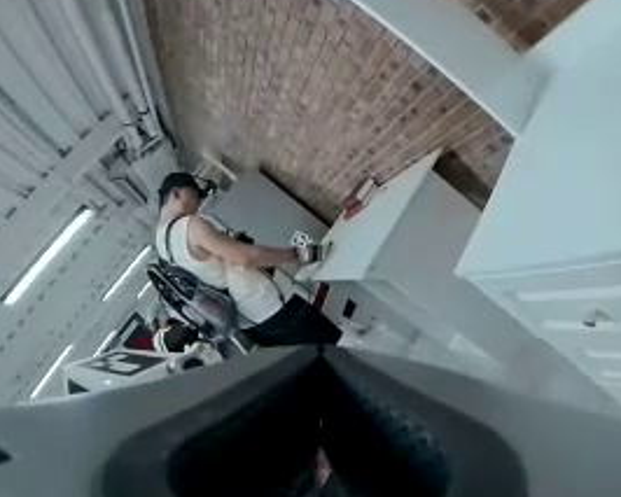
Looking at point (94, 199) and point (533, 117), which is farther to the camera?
point (94, 199)

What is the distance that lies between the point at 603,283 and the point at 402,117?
3.682ft

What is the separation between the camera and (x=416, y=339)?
1973mm

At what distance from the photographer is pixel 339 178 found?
213.3 cm

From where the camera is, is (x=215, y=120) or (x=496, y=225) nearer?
(x=496, y=225)

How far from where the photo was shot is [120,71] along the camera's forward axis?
2136mm

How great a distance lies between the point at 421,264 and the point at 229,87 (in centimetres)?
157.3

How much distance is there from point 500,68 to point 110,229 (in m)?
5.210

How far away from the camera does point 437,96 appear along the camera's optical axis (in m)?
1.127

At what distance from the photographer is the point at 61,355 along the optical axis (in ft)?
16.103

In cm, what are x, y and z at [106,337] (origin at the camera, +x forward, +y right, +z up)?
(507.0, -308.0, -142.7)

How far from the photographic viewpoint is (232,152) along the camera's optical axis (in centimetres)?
299.2

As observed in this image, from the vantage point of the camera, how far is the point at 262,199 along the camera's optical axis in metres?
2.744

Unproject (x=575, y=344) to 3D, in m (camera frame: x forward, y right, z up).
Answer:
(0.574, 0.491, -0.199)

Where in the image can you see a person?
[204, 260]

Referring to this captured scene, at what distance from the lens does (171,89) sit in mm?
2620

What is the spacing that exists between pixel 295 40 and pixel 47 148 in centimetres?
246.5

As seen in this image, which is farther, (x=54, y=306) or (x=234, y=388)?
(x=54, y=306)
